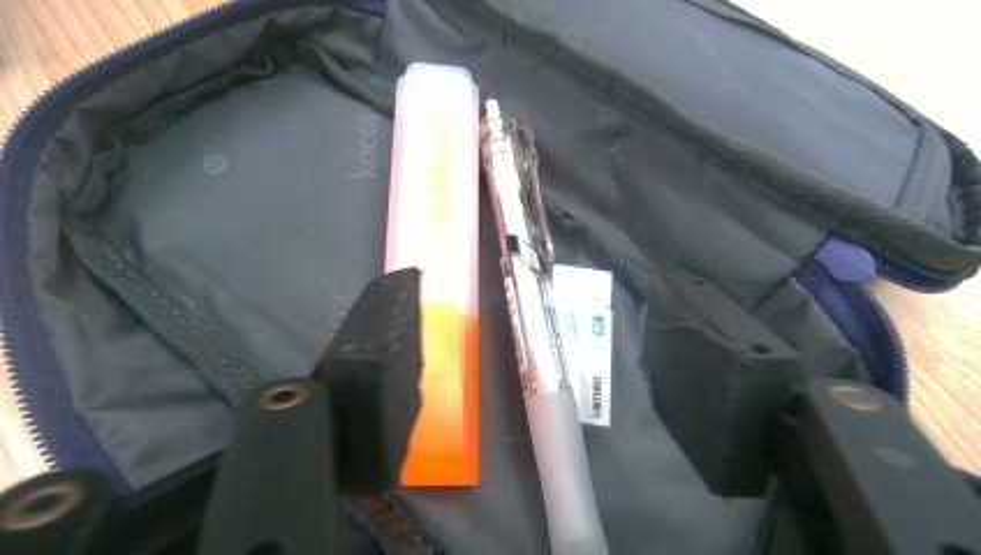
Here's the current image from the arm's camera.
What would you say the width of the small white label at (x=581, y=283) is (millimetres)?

It measures about 12 mm.

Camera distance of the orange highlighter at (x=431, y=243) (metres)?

Depth: 0.131 m.

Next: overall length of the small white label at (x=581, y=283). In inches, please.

1.6 in or so.

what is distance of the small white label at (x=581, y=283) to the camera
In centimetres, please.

Around 13.8 cm.

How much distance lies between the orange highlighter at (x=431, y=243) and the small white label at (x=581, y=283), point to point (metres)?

It's about 0.042 m.

